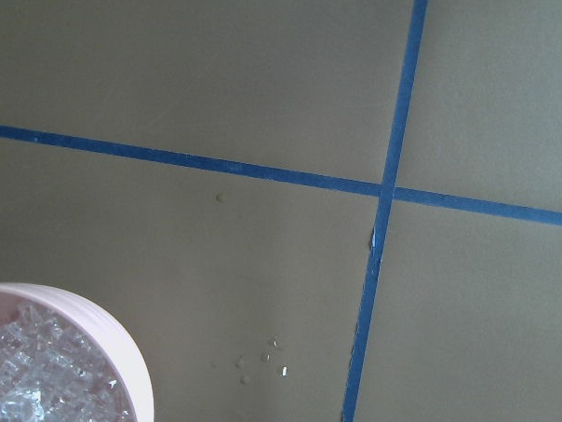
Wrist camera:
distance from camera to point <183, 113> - 13.5 inches
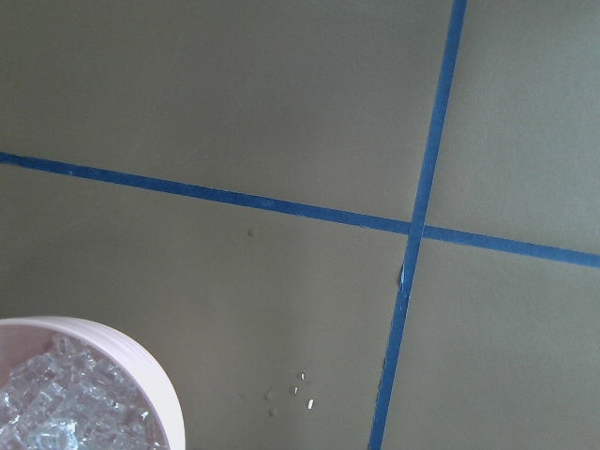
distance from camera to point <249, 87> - 13.8 inches
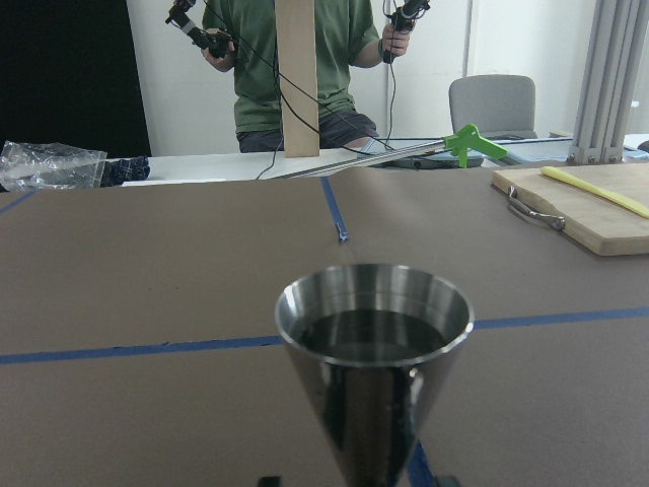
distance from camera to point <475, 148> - 39.0 inches
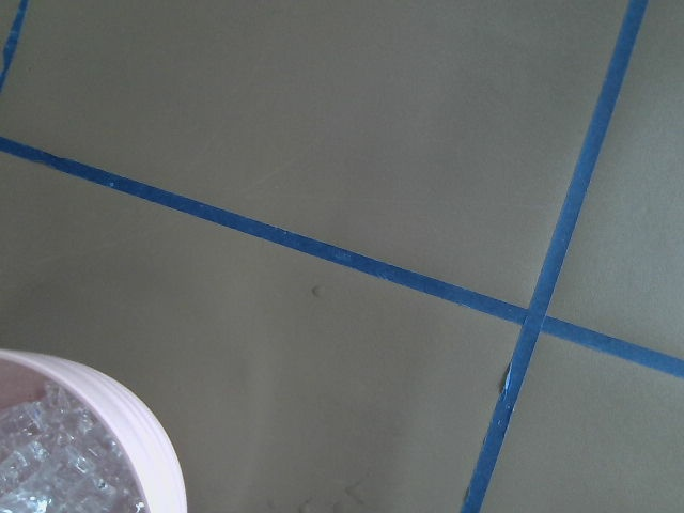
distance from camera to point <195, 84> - 13.1 inches
